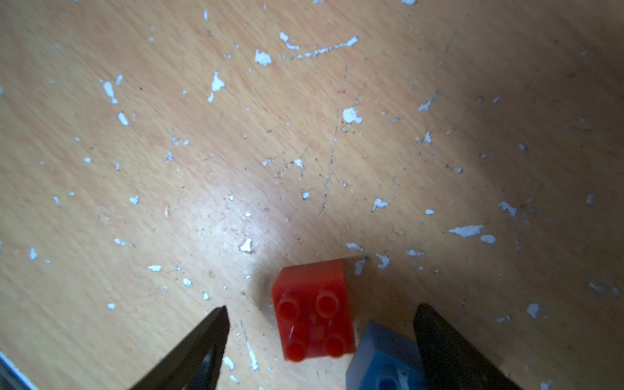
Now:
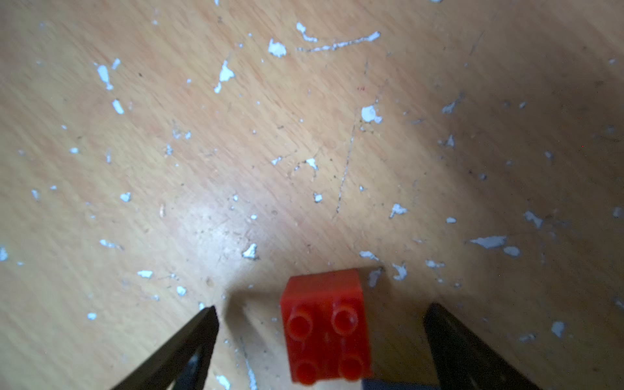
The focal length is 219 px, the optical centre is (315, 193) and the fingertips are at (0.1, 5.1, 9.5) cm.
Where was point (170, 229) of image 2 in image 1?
[174, 228]
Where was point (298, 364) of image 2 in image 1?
[288, 343]
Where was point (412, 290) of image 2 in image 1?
[394, 277]
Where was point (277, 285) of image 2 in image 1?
[272, 275]
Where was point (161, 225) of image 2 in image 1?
[166, 224]
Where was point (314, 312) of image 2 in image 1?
[301, 298]
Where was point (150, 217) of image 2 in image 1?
[157, 217]
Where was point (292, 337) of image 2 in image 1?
[281, 320]
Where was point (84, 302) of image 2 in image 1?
[104, 294]
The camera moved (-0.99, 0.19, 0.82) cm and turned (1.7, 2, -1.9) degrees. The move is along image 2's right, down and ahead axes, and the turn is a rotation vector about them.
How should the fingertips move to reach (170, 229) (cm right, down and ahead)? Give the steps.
Same point in image 1: (174, 228)
Lens distortion: small
Without the rotation = (174, 228) rotated by (-1.7, -2, 1.9) degrees = (161, 231)
Disparity in x = 161 - 170 = -9 px, too small to triangulate
Depth by eye ≈ 10.4 cm
Right of the camera = (x - centre x) · depth / focal length = (170 - 315) · 10.4 / 219 = -6.9 cm
Down from the camera = (y - centre y) · depth / focal length = (229 - 193) · 10.4 / 219 = 1.7 cm
Offset = (right, down, depth) - fingertips = (-6.9, 1.7, 10.4) - (0.1, 5.1, 9.5) = (-7.0, -3.4, 0.9) cm
Would closing now pinch that exact spot? no
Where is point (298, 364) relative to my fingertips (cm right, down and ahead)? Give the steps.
Same point in image 1: (288, 343)
Lens distortion: small
Without the rotation = (288, 343) rotated by (-1.7, -2, 1.9) degrees = (274, 352)
Disparity in x = 274 - 298 = -24 px
Pixels from centre = 274 - 315 = -41 px
Depth = (focal length · move right - pixels from centre · move ahead) / disparity = (219 · (-0.99) - (-41) · 0.82) / (-24) = (-216.81 - (-33.62)) / (-24) = -183.19 / (-24) = 7.6 cm
Right of the camera ≈ -0.6 cm
Down from the camera ≈ 5.6 cm
Offset = (right, down, depth) - fingertips = (-0.6, 5.6, 7.6) - (0.1, 5.1, 9.5) = (-0.7, 0.5, -1.9) cm
Would closing now pinch that exact spot? yes
